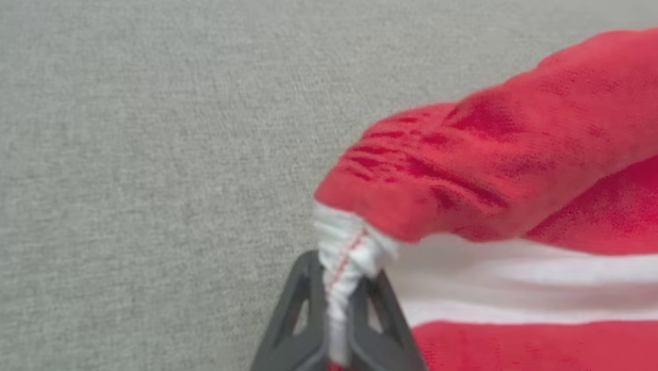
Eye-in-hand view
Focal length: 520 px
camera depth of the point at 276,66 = 9.2 inches
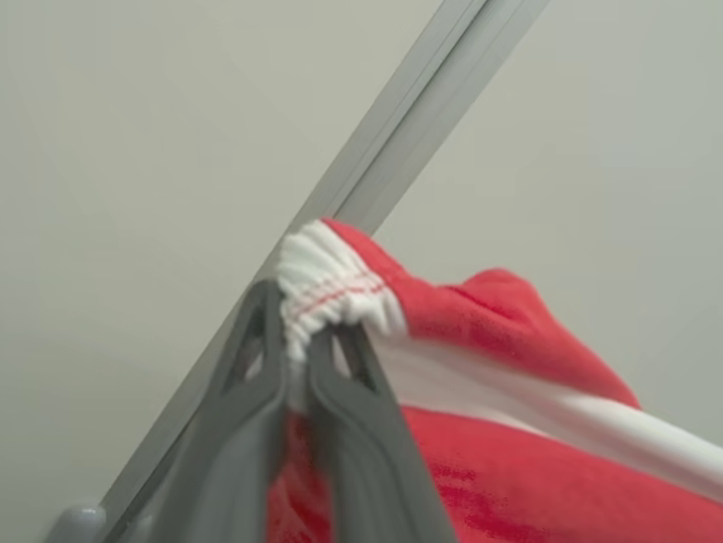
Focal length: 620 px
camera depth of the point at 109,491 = 21.2 inches
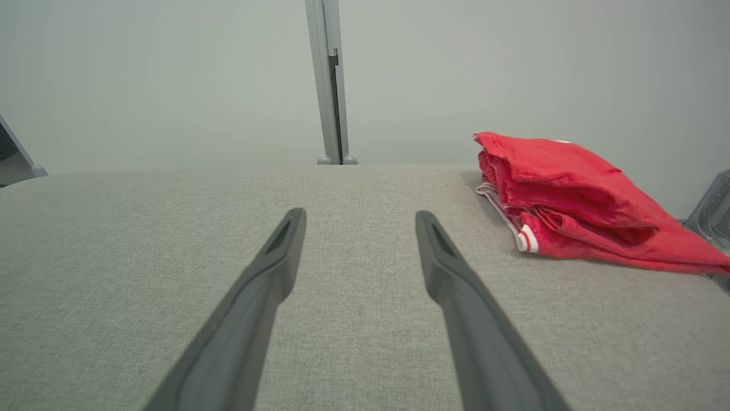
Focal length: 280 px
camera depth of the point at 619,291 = 9.2 inches
